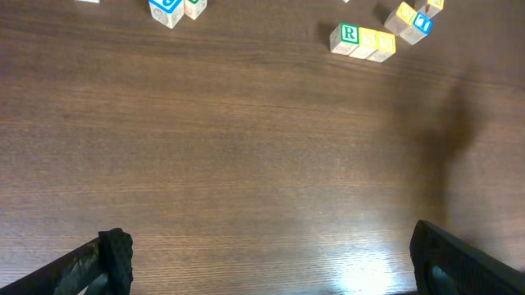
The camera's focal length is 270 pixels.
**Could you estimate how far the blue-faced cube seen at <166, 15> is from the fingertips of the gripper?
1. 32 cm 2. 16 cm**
1

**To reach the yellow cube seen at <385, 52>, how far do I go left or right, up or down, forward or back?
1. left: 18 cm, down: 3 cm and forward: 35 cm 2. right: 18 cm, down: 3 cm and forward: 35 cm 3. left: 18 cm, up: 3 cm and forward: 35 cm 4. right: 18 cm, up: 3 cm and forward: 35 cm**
4

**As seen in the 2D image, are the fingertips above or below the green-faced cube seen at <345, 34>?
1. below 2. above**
1

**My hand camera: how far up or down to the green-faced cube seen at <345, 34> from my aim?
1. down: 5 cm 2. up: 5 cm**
2

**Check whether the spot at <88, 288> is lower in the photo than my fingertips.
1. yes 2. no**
1

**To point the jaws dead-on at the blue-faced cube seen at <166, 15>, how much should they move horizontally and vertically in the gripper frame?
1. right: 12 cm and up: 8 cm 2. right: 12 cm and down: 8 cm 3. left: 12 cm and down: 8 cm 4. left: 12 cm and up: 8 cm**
4

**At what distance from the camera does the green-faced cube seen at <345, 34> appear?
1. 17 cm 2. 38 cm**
2

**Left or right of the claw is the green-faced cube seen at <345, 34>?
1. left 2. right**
2

